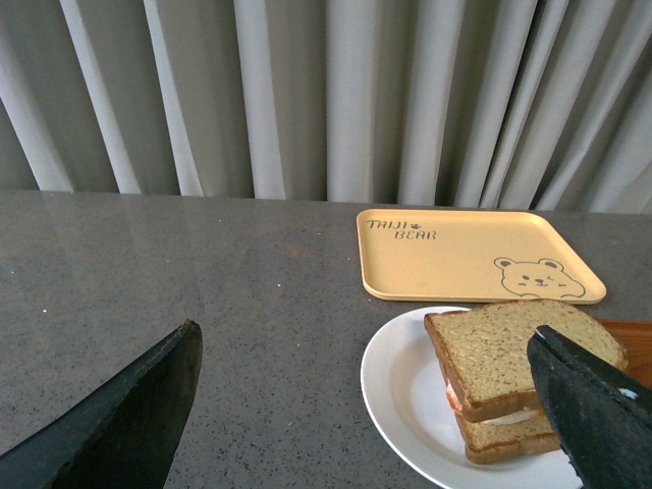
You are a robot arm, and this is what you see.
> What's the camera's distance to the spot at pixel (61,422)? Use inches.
Roughly 2.6 inches.
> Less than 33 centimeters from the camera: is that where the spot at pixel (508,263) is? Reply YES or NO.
NO.
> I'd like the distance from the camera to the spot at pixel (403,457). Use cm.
Somewhere near 29.5 centimeters.
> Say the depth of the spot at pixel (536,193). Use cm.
It's roughly 71.2 centimeters from the lens.
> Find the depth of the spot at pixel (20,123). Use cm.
Roughly 66.7 centimeters.
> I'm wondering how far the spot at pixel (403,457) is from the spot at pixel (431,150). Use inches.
They're about 19.0 inches apart.
